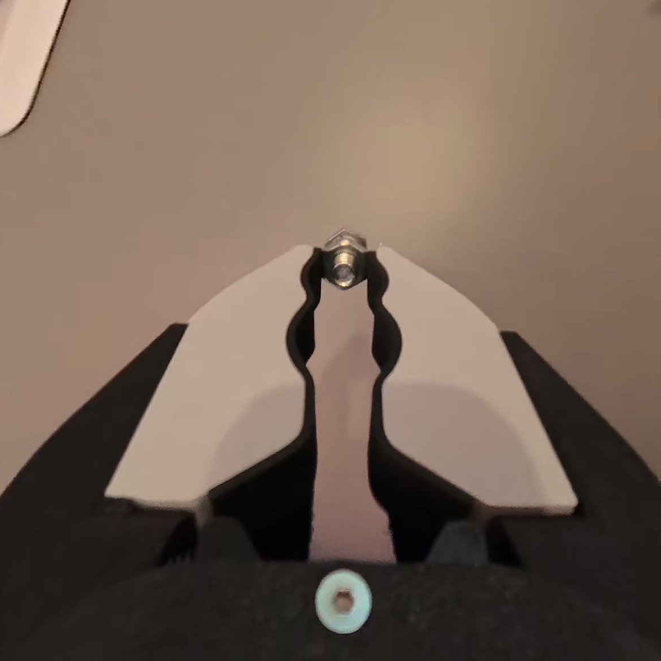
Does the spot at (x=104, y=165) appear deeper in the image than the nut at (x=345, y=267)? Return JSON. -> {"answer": true}
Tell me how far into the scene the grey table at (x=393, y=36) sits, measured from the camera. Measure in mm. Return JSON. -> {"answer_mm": 283}
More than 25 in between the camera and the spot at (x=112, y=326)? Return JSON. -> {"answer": false}
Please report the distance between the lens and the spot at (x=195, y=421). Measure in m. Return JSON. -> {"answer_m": 0.077}
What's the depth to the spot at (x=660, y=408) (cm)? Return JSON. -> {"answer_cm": 27.9}
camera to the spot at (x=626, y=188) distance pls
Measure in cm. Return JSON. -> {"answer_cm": 27.1}
